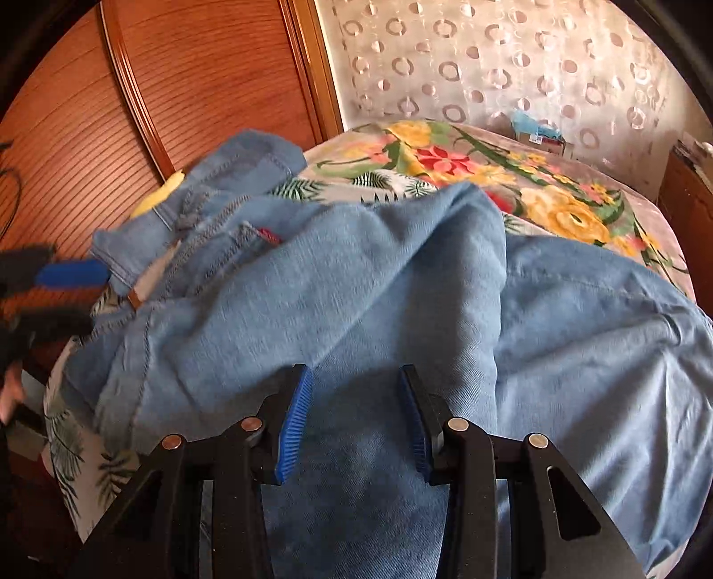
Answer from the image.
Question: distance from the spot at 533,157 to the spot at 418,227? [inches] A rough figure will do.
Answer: 40 inches

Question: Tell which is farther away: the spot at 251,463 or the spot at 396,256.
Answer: the spot at 396,256

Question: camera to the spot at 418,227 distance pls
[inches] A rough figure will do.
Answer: 6 inches

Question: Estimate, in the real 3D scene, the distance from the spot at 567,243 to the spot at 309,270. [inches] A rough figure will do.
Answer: 7 inches

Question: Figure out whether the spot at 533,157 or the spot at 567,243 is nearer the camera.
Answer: the spot at 567,243

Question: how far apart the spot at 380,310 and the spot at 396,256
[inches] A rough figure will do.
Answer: 1 inch

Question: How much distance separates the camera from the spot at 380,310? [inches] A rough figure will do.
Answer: 5 inches

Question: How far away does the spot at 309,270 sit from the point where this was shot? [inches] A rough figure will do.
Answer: 5 inches

